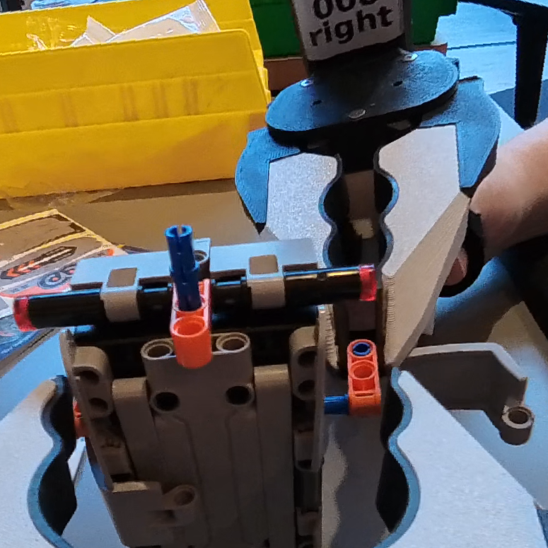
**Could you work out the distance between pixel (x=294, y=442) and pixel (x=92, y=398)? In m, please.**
About 0.049 m

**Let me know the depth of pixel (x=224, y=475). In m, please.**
About 0.135 m

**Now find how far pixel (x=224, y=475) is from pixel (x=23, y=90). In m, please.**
About 0.398 m

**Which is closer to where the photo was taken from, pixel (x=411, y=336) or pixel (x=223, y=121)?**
Pixel (x=411, y=336)

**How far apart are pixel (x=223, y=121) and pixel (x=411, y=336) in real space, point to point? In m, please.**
About 0.347 m

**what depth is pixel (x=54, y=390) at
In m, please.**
About 0.115 m

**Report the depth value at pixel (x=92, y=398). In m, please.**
About 0.124 m

